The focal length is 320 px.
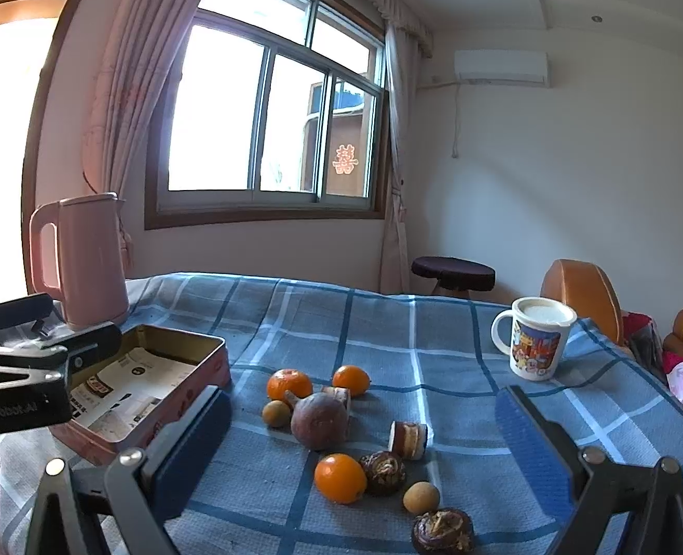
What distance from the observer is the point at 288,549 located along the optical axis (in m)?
0.149

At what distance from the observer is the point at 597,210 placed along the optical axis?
178.0cm

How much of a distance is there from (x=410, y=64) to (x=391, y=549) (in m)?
2.946

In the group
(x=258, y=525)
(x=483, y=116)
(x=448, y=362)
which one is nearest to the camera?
(x=258, y=525)

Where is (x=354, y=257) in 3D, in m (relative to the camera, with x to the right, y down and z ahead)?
(0.098, -0.152, 2.384)

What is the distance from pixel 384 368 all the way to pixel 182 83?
1.508m

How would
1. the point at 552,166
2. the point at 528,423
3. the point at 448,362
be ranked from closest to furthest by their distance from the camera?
the point at 528,423 → the point at 448,362 → the point at 552,166

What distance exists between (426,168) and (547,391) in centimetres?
258.3

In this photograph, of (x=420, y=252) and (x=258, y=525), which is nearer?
(x=258, y=525)

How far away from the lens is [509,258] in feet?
7.563

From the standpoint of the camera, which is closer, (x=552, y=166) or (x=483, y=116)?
(x=552, y=166)

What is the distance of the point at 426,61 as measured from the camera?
239.4cm

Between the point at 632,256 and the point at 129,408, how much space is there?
109.72 inches

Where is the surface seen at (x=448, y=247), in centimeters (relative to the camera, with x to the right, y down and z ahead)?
(91.6, -26.2, 261.8)

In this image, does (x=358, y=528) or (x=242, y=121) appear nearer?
(x=358, y=528)

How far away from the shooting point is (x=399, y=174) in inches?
98.24

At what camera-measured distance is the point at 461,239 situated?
2542 mm

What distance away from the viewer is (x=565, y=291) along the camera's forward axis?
109.5 cm

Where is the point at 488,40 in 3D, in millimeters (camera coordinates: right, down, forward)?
(1239, -2125, 1997)

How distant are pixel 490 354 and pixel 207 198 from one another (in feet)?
4.587

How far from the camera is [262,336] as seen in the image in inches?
18.00

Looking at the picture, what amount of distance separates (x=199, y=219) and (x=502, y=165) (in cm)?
221.8

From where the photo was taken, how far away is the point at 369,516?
0.596ft
